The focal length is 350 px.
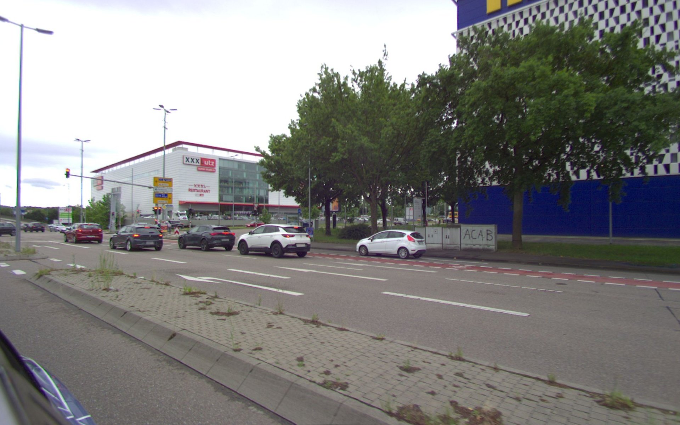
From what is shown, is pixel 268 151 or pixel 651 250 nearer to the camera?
pixel 651 250

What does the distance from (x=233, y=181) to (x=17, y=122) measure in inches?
1744

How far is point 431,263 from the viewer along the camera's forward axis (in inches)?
610

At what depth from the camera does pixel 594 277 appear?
11625 millimetres

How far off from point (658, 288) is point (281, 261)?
12470 millimetres

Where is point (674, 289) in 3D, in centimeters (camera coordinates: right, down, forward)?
(890, 200, 925)

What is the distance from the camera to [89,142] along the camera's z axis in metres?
56.0

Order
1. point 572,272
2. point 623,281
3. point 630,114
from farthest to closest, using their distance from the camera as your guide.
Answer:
point 630,114, point 572,272, point 623,281

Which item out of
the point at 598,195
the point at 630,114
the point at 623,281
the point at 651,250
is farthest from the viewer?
the point at 598,195

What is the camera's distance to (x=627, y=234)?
28187 millimetres

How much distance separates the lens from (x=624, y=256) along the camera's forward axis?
18.2m

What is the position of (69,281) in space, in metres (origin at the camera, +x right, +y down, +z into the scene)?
(-5.79, 1.49, 7.72)

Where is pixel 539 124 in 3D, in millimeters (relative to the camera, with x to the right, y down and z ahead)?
(8743, -3607, 15118)

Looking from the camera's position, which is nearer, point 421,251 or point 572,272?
point 572,272

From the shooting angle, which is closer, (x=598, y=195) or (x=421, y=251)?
(x=421, y=251)

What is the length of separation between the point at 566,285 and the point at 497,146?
1404cm

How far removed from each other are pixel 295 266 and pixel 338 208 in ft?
124

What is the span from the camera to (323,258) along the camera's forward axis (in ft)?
58.8

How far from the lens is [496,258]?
1838cm

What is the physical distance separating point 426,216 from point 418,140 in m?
22.4

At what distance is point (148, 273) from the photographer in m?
10.6

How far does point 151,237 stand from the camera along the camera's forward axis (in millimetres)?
19551

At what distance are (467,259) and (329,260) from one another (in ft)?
24.9
